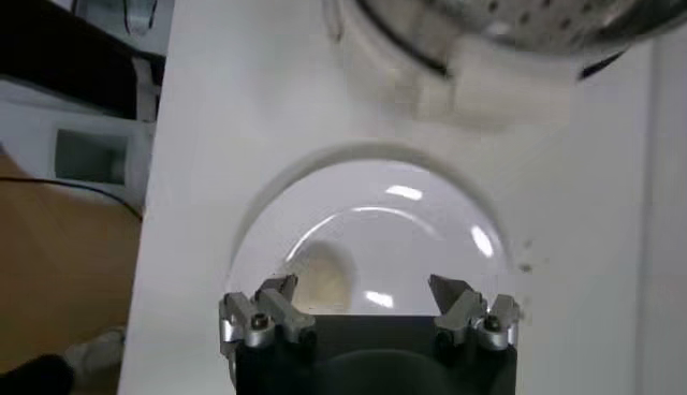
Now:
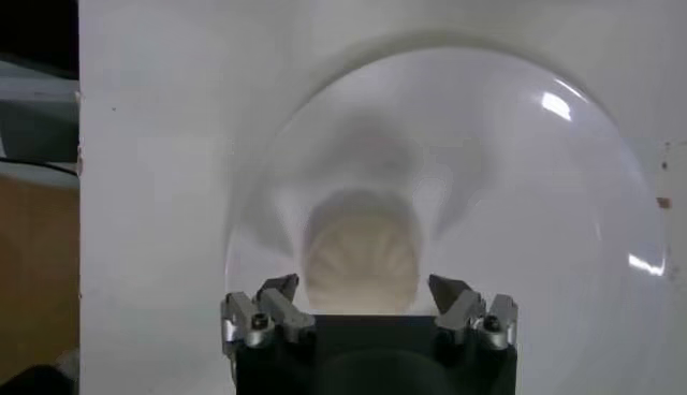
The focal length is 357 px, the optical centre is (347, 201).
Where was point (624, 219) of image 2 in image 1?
[492, 278]
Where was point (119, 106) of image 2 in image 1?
[169, 175]
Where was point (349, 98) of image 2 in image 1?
[313, 185]
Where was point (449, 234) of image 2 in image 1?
[373, 277]
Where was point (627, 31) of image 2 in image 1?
[506, 152]
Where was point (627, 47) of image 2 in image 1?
[506, 162]
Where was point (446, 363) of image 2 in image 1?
on the gripper
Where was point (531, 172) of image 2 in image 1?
[432, 240]
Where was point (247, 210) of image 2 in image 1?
[241, 250]
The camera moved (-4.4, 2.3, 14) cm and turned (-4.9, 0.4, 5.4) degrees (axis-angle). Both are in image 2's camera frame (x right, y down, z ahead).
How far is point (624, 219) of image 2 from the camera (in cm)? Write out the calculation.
In image 1: (492, 278)
Lens distortion: small
With the camera's turn undone = (492, 278) rotated by (4.9, -0.4, -5.4) degrees = (492, 233)
Shift in x = 492 - 624 = -132 px
Pixels from centre = 492 - 347 = 145 px
Depth = (focal length · move right - pixels from centre · move ahead) / shift = (357 · (-4.4) - 145 · 14) / (-132) = (-1570.8 - 2030) / (-132) = -3600.8 / (-132) = 27.3 cm
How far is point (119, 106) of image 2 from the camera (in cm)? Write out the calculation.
In image 1: (169, 175)
Lens distortion: small
With the camera's turn undone = (169, 175) rotated by (4.9, -0.4, -5.4) degrees = (161, 161)
Shift in y = 161 - 106 = 55 px
Pixels from centre = 161 - 201 = -40 px
Depth = (focal length · move down - pixels from centre · move ahead) / shift = (357 · 2.3 - (-40) · 14) / 55 = (821.1 - (-560)) / 55 = 1381.1 / 55 = 25.1 cm
